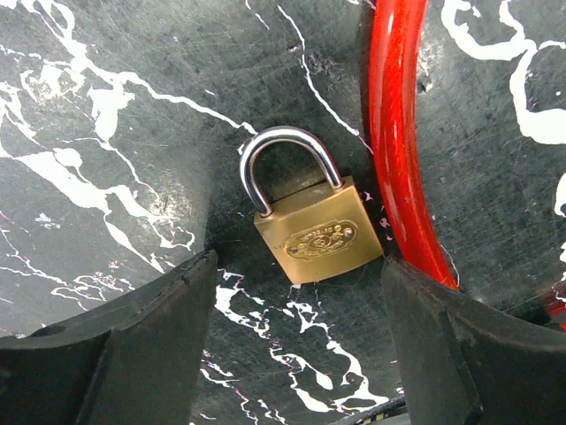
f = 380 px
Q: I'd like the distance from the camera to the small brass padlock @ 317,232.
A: roughly 13.2 cm
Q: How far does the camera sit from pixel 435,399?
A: roughly 9.0 cm
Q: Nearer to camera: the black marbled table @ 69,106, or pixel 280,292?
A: the black marbled table @ 69,106
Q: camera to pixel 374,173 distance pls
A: roughly 13.0 cm
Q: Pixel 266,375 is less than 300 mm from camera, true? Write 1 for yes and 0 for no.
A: 1
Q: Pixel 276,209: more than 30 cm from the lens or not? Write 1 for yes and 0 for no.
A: 0
